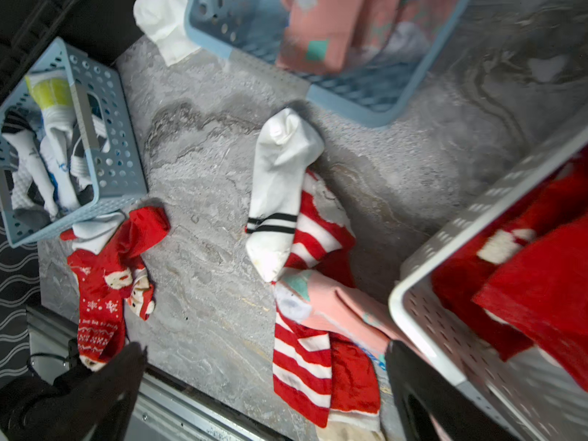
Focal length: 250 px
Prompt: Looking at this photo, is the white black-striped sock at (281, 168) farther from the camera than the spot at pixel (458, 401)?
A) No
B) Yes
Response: B) Yes

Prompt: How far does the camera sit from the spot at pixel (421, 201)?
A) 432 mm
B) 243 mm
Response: B) 243 mm

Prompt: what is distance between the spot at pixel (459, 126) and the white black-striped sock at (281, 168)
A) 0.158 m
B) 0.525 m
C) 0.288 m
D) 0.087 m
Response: A) 0.158 m

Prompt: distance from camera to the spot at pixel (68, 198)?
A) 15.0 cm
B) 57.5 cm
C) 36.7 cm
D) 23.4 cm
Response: C) 36.7 cm

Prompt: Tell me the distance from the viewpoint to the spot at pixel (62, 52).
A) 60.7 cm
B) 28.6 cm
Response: B) 28.6 cm

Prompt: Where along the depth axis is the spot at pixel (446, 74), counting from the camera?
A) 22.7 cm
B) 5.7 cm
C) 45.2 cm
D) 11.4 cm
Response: A) 22.7 cm

